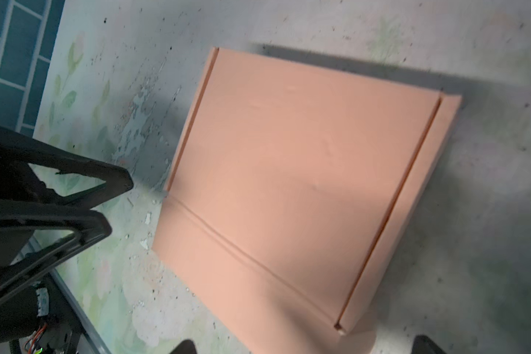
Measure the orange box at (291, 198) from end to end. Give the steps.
True size ~ 13.5 cm
Edges: (240, 340), (337, 71)
Size in pixels = sqrt((337 - 240)**2 + (340 - 71)**2) = 286 px
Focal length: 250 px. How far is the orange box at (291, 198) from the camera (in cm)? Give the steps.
Distance = focal length * true size / size in pixels = 250 * 13.5 / 286 = 11.8 cm
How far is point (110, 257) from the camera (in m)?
0.29
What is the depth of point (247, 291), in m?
0.13
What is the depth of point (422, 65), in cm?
14.2
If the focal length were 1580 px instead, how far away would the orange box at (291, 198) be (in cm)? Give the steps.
Distance = focal length * true size / size in pixels = 1580 * 13.5 / 286 = 74.6 cm
